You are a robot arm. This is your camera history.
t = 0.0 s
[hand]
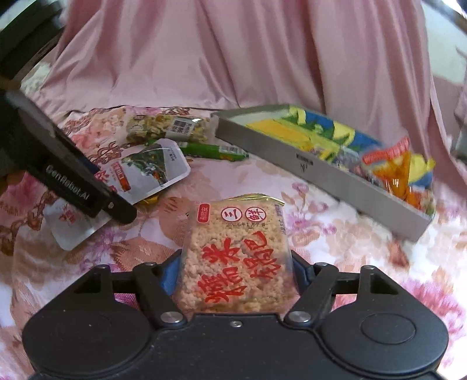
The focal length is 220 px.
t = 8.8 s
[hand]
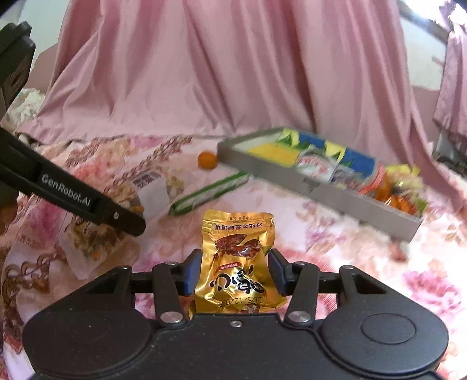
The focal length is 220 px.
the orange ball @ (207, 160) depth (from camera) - 359 mm.
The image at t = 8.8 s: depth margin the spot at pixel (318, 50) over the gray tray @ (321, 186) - 103 mm.
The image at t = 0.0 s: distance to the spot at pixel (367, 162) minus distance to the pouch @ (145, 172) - 33 mm.
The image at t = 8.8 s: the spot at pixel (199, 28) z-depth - 400 mm.
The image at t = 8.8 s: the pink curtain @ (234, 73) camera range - 470 mm.
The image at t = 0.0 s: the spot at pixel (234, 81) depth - 465 mm.
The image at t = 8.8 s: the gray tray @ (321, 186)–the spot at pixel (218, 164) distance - 183 mm.
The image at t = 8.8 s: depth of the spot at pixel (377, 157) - 442 mm.
